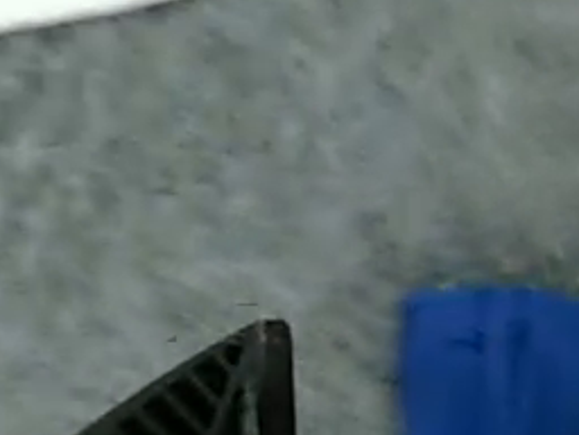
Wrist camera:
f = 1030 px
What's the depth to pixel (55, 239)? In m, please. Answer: 0.161 m.
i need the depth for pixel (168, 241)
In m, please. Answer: 0.162 m.
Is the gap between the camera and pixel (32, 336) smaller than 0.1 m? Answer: Nope.
